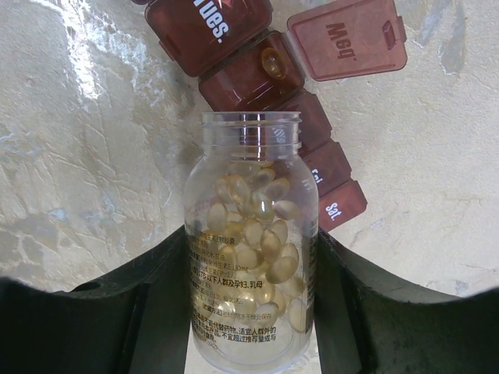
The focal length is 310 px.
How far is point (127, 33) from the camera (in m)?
0.123
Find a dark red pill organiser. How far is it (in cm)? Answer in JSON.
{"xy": [252, 68], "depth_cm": 12.0}
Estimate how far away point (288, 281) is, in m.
0.104
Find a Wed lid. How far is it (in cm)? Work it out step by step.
Location: (344, 38)
Opposite edges: (292, 46), (404, 29)
Size in the image = √((404 - 292)² + (46 - 29)²) = 113 px
Real size ≈ 4.0 cm
Depth = focal length × real size / size in the image = 310 × 4.0 / 113 = 11.0 cm
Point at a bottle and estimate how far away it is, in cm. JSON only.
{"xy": [252, 196], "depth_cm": 9.9}
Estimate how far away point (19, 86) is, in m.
0.127
